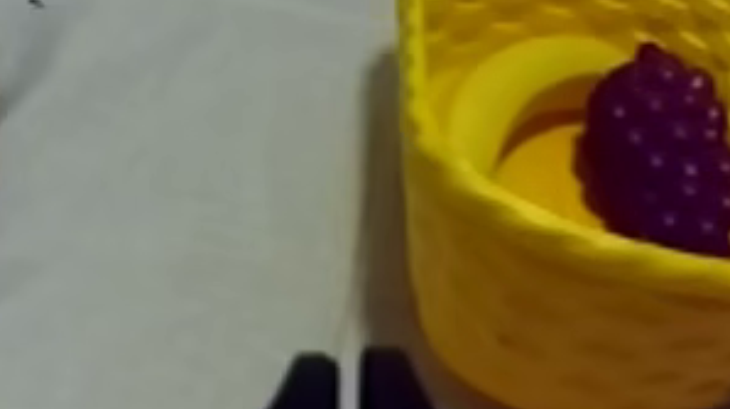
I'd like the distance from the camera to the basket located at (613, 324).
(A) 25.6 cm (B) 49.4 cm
(A)
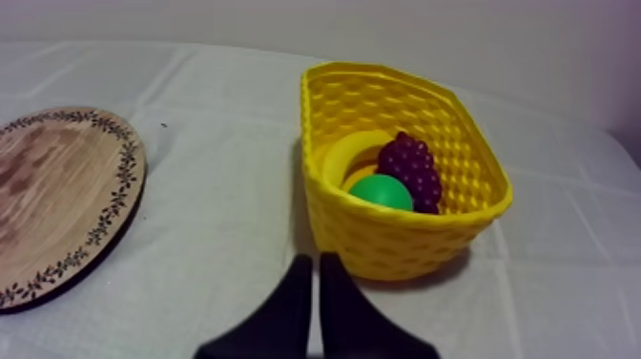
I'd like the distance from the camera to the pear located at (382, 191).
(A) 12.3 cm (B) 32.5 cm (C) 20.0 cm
(B)
